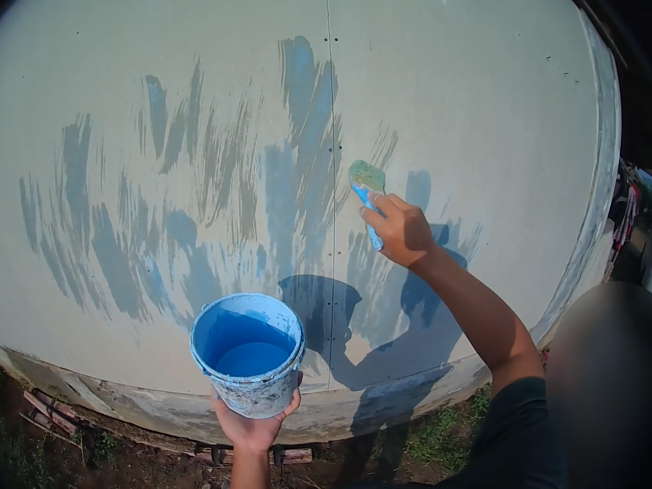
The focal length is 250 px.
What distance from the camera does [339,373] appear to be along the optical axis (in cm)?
76.6

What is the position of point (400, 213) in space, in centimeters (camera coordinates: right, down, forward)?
(10.3, -4.4, 33.5)

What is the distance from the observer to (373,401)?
35.83 inches

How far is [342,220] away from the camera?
19.66 inches

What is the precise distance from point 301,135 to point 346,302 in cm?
39.9

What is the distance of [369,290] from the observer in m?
0.602

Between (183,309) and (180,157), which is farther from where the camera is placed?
(183,309)

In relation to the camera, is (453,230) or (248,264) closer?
(248,264)

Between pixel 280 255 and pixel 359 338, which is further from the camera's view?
pixel 359 338

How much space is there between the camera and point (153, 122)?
0.337m

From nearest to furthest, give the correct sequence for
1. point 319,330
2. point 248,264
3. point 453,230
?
point 248,264 → point 453,230 → point 319,330

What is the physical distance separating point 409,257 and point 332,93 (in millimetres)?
305

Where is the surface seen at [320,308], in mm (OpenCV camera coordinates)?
(-12, 156, 602)

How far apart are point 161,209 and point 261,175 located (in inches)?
8.58

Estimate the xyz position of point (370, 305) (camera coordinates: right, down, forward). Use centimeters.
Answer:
(11.5, 15.5, 62.5)

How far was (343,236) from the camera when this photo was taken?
517 millimetres

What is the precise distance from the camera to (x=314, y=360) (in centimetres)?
70.5

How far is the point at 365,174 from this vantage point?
449 mm

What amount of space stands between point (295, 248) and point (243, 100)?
1.010 ft

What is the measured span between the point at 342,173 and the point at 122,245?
508 millimetres

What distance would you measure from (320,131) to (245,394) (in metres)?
0.430

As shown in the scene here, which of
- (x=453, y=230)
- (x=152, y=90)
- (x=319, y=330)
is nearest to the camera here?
(x=152, y=90)

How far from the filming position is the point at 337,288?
1.908 feet
